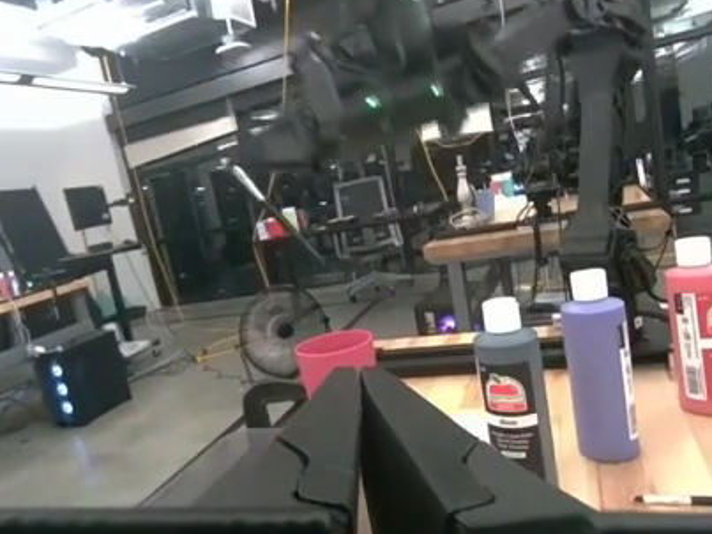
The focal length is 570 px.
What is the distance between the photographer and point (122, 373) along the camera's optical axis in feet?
11.471

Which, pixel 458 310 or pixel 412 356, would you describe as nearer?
pixel 412 356

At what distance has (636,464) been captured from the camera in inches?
19.25

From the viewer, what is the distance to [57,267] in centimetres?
337.9

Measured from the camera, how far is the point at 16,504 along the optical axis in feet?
8.078

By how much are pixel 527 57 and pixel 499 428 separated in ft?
1.241

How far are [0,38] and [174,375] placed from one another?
285.8 centimetres

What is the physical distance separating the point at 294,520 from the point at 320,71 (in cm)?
45.5

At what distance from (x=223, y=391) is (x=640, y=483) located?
3.248m

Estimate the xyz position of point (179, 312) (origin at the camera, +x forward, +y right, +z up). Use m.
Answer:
(5.328, -1.685, -0.428)

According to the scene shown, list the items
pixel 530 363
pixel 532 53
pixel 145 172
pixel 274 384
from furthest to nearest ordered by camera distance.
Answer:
pixel 145 172 > pixel 274 384 > pixel 532 53 > pixel 530 363

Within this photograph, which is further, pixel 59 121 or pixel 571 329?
pixel 59 121

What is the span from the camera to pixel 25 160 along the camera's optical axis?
4.566m

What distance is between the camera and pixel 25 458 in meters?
2.956

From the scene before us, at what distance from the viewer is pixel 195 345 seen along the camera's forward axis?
439.4cm

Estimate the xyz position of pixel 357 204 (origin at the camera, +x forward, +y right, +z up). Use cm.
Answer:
(418.2, 0.4, 45.2)

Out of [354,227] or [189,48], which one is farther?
[189,48]

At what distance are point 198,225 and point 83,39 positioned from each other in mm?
1792

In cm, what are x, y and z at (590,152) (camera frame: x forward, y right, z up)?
(70.5, 27.8, 13.5)

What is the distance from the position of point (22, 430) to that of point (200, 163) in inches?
108.23

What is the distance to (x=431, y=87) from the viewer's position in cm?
52.1

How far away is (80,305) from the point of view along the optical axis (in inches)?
133.46

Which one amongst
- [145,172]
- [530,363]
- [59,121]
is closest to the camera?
[530,363]
